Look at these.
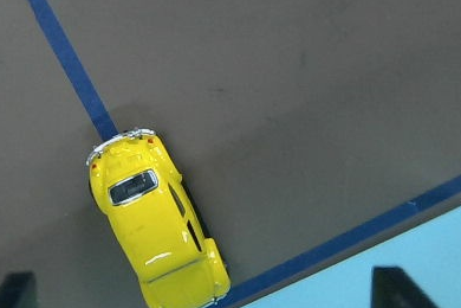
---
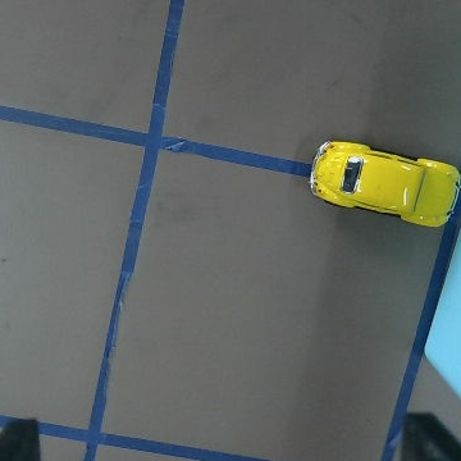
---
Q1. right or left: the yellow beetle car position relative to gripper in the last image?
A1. right

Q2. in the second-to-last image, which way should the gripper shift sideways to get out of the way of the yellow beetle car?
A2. right

